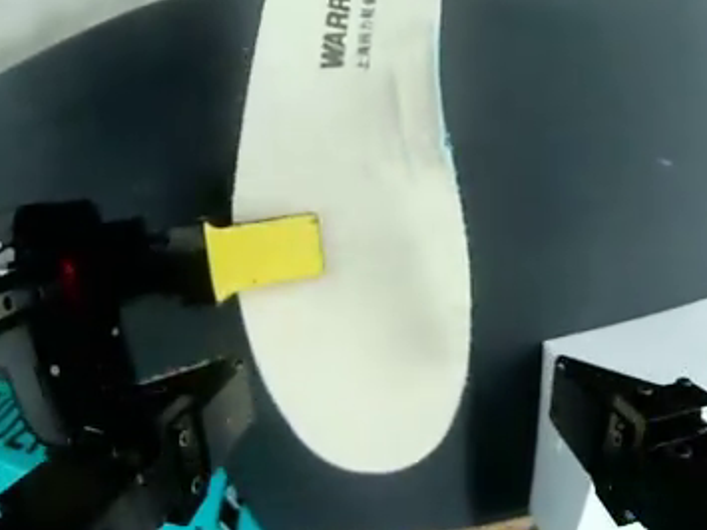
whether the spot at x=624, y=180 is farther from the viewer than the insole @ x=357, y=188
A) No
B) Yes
B
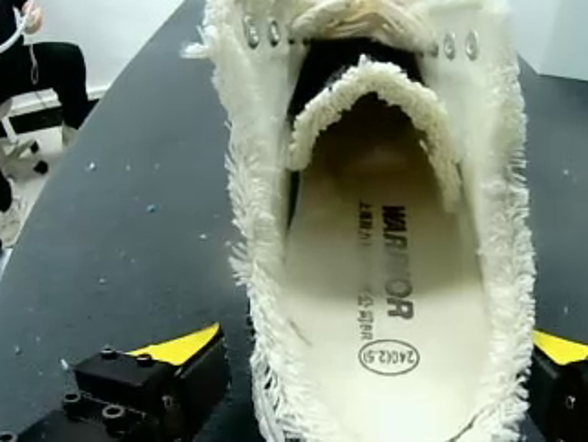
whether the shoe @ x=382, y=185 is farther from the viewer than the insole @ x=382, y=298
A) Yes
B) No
A
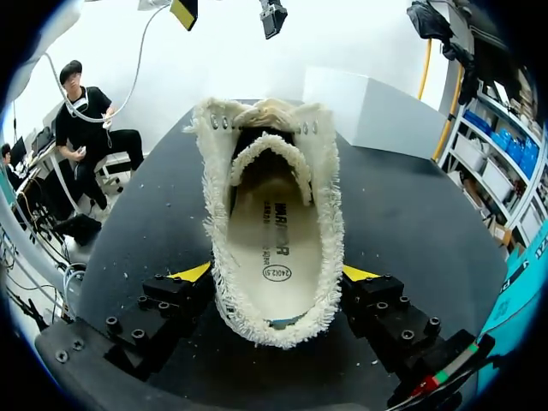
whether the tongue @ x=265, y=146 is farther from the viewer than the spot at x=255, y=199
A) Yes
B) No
B
